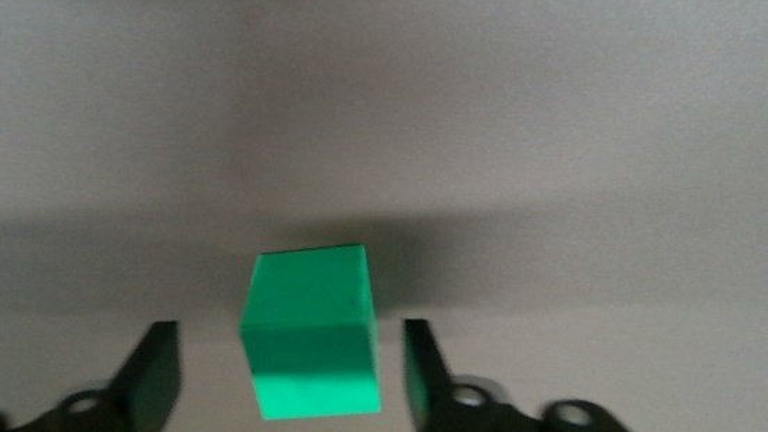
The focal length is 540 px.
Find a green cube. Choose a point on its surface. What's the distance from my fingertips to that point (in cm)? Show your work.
Where the fingertips would meet: at (290, 342), depth ≈ 16.4 cm
Green cube: at (310, 332), depth ≈ 14.3 cm
Forward = object depth − fingertip depth = 14.3 − 16.4 = -2.1 cm
Right of the fingertips ≈ 0.7 cm
Down from the fingertips ≈ -1.0 cm
Total distance = √(forward² + right² + down²) = √((-2.1)² + 0.7² + (-1.0)²) = 2.4 cm
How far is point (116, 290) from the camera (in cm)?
18.6
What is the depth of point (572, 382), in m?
0.19
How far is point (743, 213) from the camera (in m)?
0.16
